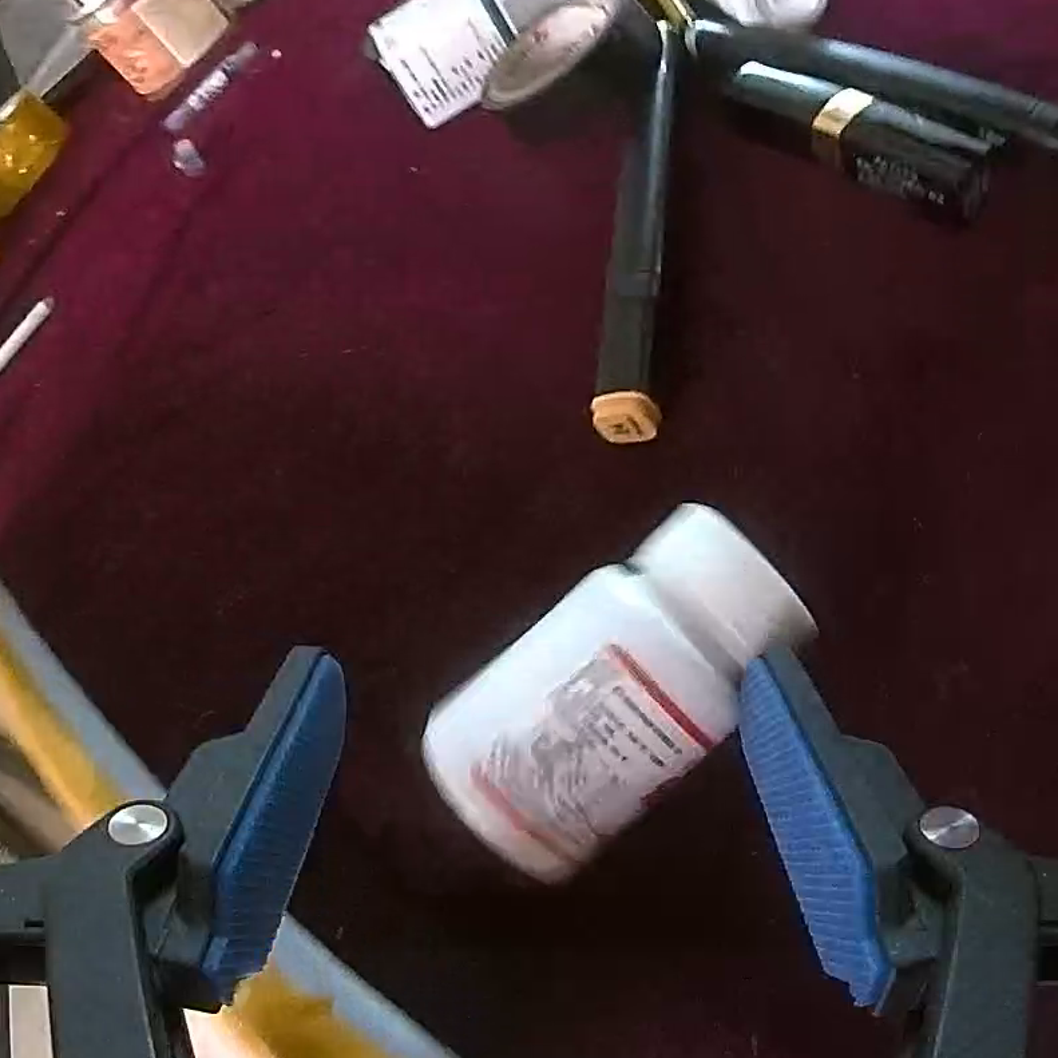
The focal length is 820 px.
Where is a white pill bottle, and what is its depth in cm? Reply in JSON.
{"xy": [613, 704], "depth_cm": 11.2}
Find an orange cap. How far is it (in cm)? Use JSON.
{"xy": [626, 417], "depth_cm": 16.6}
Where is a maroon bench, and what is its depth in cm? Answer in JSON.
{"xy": [1025, 463], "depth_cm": 13.6}
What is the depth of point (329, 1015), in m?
0.107
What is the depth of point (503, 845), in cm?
11.2
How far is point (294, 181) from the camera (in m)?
0.300
